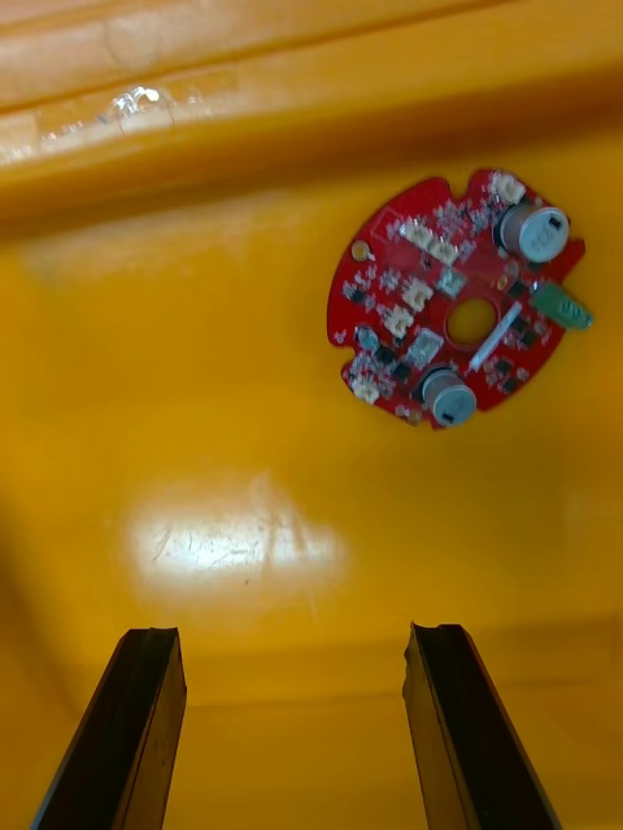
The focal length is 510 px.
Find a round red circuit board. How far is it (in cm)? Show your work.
Location: (454, 300)
Opposite edges: (348, 388), (553, 205)
Apparent size = √((553 − 348)² + (388 − 205)²) = 275 px
Actual size ≈ 8.9 cm
Depth = focal length × actual size / apparent size = 510 × 8.9 / 275 = 16.5 cm
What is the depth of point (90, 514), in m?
0.236
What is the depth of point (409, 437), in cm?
21.4
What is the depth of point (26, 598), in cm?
25.9
